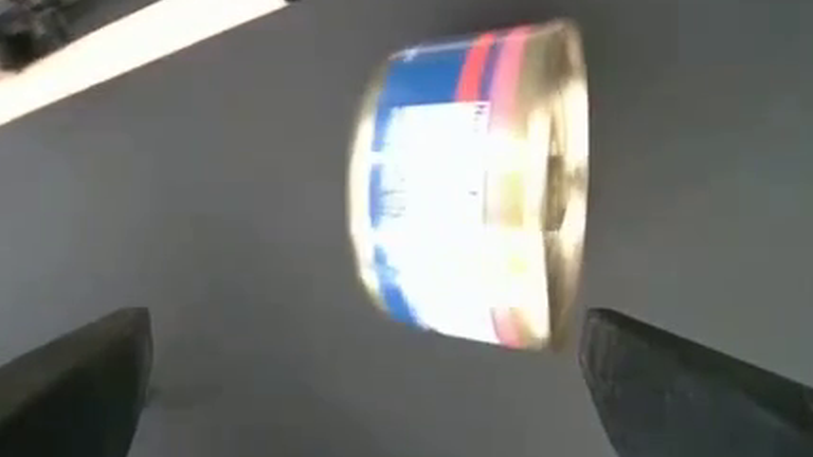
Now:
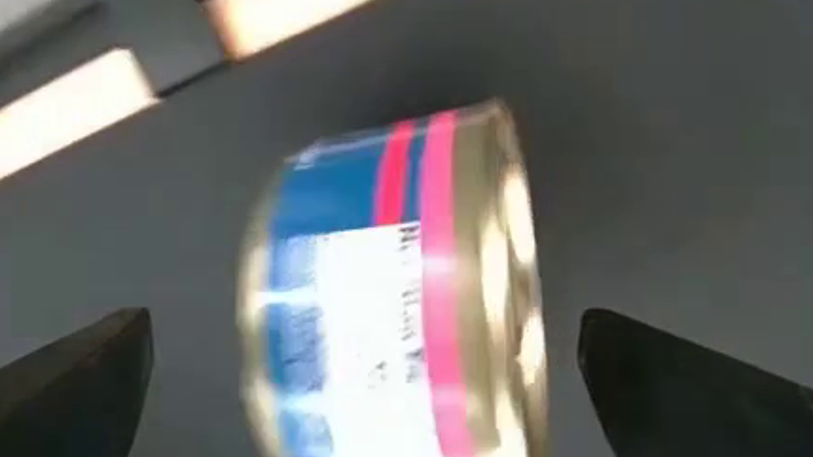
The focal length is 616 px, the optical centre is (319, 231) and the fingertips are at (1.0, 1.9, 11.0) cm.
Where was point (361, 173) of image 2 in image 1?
[448, 70]
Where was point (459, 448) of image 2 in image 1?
[499, 289]
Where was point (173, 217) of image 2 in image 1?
[293, 101]
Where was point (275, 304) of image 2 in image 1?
[378, 160]
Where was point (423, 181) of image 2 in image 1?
[492, 81]
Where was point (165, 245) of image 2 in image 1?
[285, 123]
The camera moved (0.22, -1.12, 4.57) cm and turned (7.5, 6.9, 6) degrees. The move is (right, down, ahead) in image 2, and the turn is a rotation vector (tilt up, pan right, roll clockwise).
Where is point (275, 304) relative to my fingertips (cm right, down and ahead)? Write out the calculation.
Match in image 1: (378, 160)
Lens distortion: small
With the camera's turn undone = (378, 160) rotated by (-7.5, -6.9, -6) degrees = (300, 239)
Parallax in y = 239 - 304 = -65 px
Pixels from centre = 239 - 231 = 8 px
Depth = (focal length * move down - pixels from centre * move ahead) / parallax = (616 * (-1.12) - 8 * 4.57) / (-65) = (-689.92 - 36.56) / (-65) = -726.48 / (-65) = 11.2 cm
Right of the camera = (x - centre x) * depth / focal length = (275 - 319) * 11.2 / 616 = -0.8 cm
Down from the camera = (y - centre y) * depth / focal length = (304 - 231) * 11.2 / 616 = 1.3 cm
Offset = (right, down, depth) - fingertips = (-0.8, 1.3, 11.2) - (1.0, 1.9, 11.0) = (-1.8, -0.6, 0.2) cm
Between the fingers? yes
